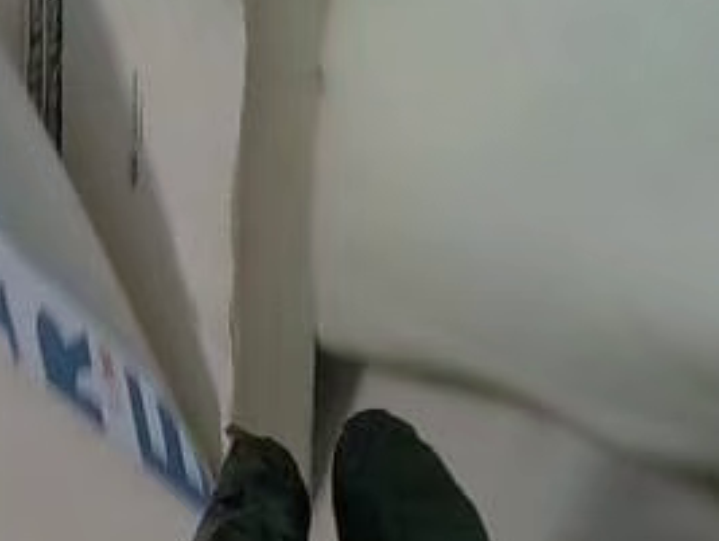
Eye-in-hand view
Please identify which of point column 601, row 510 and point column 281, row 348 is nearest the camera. point column 601, row 510
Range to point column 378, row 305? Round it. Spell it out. seven inches
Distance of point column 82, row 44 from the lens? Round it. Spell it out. nine inches
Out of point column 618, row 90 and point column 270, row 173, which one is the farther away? point column 270, row 173
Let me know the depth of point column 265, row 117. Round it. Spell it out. seven inches
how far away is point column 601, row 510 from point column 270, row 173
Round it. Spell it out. three inches
